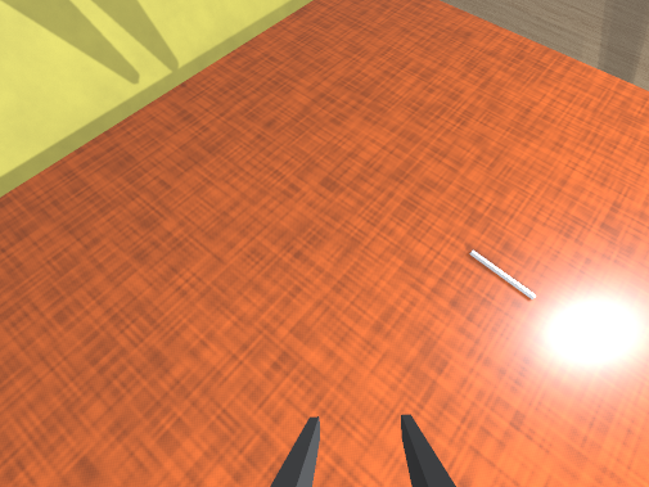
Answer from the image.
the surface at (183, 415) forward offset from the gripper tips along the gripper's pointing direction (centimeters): 12.6
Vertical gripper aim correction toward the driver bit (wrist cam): up
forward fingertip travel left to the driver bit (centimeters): 18.1
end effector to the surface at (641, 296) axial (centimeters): 17.8
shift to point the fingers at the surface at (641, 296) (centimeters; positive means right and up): (+27.1, +3.0)
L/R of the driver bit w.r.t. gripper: right
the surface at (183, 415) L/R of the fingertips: left
